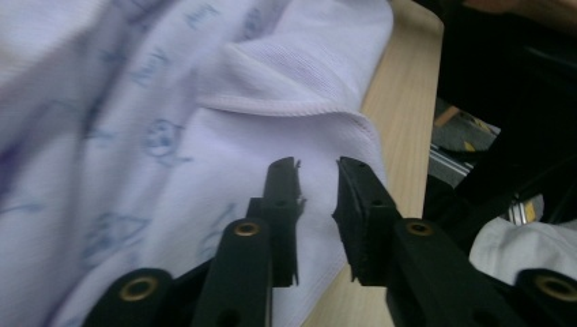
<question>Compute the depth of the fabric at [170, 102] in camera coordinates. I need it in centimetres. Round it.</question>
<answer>17 centimeters, roughly.</answer>
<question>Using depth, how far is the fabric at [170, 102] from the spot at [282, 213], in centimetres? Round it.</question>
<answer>Around 12 centimeters, point to point.</answer>
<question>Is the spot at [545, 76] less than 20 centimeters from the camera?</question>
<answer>no</answer>
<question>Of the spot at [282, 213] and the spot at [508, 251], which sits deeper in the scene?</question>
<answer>It would be the spot at [508, 251].</answer>
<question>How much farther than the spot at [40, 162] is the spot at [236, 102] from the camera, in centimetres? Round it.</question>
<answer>5 centimeters, approximately.</answer>
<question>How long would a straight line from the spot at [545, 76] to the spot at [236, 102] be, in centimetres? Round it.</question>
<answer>Straight line: 30 centimeters.</answer>
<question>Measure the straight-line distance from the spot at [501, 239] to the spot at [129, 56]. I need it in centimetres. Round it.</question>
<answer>Close to 32 centimeters.</answer>
